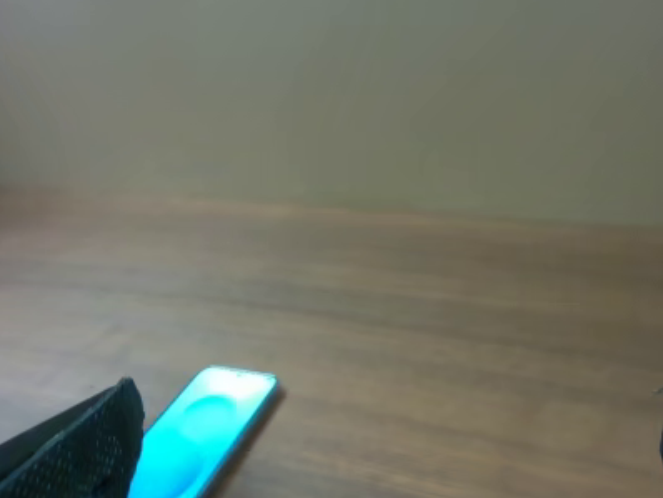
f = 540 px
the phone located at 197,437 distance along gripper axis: 193 mm
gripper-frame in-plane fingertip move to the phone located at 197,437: left 140 mm; down 212 mm
